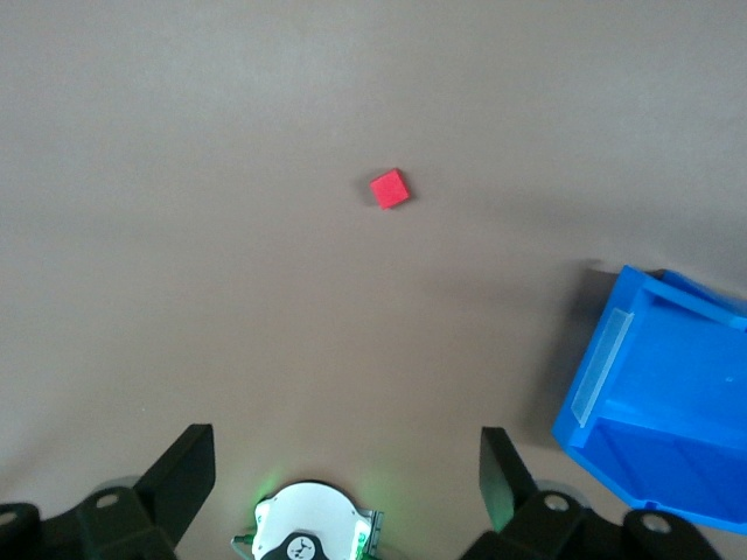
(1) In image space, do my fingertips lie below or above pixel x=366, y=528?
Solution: Above
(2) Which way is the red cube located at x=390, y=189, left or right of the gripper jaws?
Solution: right
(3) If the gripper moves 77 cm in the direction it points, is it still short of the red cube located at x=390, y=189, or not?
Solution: Nope
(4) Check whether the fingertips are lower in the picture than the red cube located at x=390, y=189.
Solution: Yep
